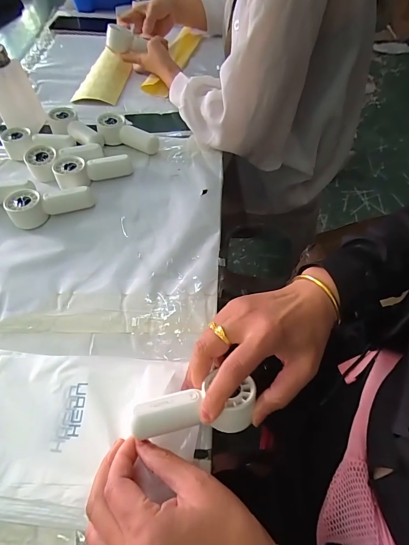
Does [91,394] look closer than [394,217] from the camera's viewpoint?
Yes

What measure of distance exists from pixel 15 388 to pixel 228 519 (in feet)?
0.769

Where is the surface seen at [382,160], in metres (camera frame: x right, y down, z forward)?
(0.859, -0.543, 1.545)

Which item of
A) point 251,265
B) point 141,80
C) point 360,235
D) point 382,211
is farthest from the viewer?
point 382,211

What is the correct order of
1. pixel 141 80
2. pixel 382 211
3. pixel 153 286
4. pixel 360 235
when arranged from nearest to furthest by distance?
pixel 360 235, pixel 153 286, pixel 141 80, pixel 382 211

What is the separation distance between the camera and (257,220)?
88.4 centimetres

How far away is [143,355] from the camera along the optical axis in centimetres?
34.1

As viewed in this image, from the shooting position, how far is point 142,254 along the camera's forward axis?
0.413 meters

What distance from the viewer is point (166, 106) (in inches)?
23.41

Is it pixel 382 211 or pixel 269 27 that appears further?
pixel 382 211

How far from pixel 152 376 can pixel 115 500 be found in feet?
0.367

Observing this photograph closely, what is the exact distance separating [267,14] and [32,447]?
1.756 ft

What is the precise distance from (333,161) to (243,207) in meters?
0.259

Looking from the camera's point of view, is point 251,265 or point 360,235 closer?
point 360,235

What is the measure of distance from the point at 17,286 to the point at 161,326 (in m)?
0.186

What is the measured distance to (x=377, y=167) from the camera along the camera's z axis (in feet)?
5.021

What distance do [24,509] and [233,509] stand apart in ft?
0.589

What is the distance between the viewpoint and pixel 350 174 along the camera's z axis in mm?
1547

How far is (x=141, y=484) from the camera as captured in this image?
27.0 cm

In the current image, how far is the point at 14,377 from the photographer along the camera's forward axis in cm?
32.4

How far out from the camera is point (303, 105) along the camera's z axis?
1.703 feet

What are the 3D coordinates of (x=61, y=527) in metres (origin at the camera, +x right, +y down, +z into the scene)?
(-0.117, 0.209, 0.262)

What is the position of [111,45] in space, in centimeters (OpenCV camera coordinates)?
(-18.2, -44.4, 61.8)
